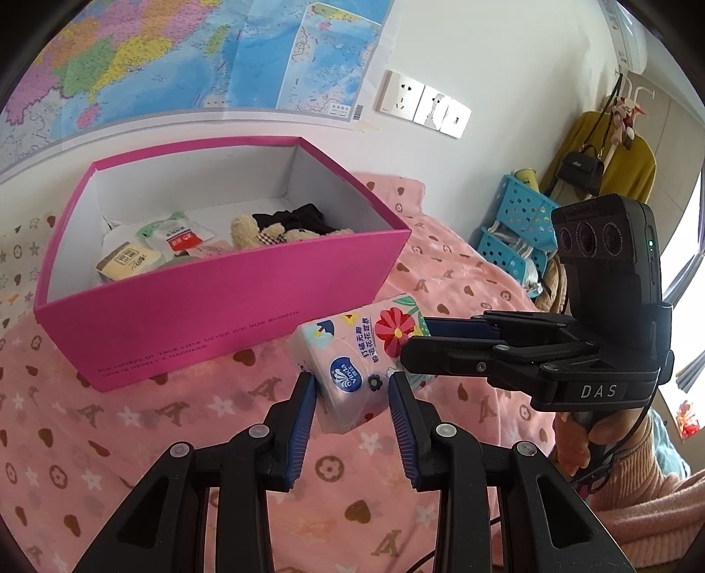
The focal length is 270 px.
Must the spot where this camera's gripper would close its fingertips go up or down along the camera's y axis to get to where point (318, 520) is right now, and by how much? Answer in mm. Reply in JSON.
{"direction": "down", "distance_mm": 106}

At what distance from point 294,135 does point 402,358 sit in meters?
0.377

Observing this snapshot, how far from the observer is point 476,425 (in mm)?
218

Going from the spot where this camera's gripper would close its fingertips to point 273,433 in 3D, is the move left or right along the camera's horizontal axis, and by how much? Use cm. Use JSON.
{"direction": "left", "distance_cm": 2.5}

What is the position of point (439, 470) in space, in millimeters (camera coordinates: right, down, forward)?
(25, 46, 65)

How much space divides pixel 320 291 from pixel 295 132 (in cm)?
28.7

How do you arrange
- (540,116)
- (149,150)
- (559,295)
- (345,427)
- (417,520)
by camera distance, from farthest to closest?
(559,295)
(540,116)
(149,150)
(417,520)
(345,427)

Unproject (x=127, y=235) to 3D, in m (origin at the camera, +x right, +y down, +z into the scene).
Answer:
(-0.283, -0.092, 0.242)

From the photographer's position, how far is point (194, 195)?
0.295 metres

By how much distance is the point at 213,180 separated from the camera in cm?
29.7

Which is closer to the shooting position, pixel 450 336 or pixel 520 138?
pixel 450 336

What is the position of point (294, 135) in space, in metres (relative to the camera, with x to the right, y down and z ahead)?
(-0.089, -0.262, 0.344)

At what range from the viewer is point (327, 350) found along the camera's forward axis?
0.382 feet

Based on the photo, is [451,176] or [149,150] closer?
[149,150]

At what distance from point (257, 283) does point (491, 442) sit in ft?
0.757

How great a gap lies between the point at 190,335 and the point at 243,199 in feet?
0.850

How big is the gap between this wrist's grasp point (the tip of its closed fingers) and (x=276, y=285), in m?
0.088

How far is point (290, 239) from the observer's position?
0.730ft

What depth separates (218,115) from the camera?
0.256 meters

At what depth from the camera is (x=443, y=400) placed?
23.5cm

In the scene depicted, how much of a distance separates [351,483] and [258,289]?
5.93 inches

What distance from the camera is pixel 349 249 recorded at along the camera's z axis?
0.637ft

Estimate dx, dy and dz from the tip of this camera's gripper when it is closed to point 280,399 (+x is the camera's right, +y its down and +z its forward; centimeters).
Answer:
(-5.7, 3.5, 6.6)

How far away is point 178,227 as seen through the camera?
264 millimetres

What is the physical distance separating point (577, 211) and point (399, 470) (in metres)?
0.218

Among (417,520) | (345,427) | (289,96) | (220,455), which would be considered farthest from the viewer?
(289,96)

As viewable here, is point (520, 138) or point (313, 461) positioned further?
point (520, 138)
